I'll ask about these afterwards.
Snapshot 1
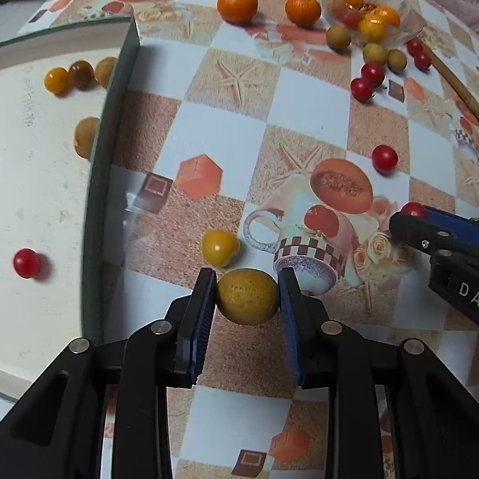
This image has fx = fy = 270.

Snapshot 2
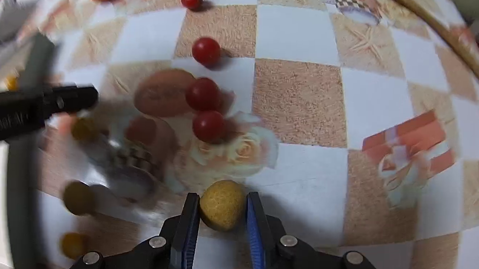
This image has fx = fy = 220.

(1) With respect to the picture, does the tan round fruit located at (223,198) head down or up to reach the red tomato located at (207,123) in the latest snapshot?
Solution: Up
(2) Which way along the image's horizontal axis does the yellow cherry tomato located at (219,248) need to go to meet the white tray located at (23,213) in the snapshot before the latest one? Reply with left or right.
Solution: Left
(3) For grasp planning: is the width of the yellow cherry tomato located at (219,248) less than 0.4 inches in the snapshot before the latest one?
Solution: No
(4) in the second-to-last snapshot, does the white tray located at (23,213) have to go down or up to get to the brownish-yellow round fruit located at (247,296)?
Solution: Down
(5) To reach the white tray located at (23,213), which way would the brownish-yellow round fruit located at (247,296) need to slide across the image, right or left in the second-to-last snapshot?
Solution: Left
